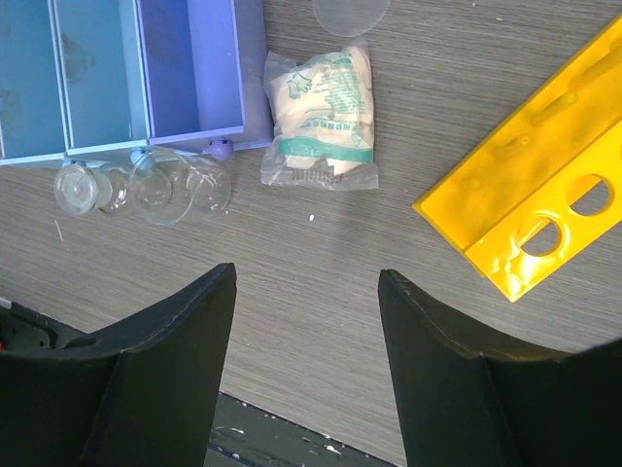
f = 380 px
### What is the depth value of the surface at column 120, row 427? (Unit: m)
Roughly 0.065 m.

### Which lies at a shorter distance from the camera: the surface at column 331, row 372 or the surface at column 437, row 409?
The surface at column 437, row 409 is the nearer one.

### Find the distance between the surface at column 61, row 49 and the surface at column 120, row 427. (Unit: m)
~0.329 m

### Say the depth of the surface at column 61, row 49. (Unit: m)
Maybe 0.292 m.

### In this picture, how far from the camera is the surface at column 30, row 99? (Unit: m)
Roughly 0.342 m from the viewpoint.

